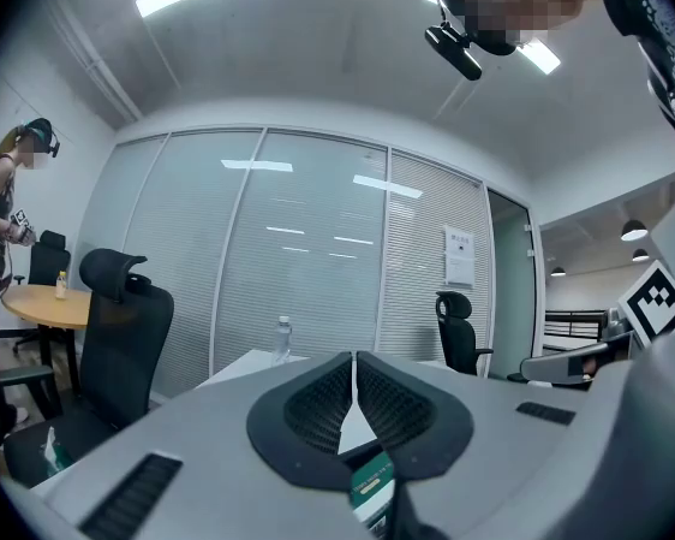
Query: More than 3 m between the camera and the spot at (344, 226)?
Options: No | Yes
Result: No
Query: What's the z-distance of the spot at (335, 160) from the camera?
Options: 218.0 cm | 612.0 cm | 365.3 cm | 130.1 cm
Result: 130.1 cm
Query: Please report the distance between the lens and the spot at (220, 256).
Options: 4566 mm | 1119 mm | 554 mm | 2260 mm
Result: 1119 mm
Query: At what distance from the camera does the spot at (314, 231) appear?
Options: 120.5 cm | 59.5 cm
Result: 120.5 cm
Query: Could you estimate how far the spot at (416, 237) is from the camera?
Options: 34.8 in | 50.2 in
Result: 50.2 in
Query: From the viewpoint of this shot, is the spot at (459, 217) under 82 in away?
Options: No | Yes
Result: Yes
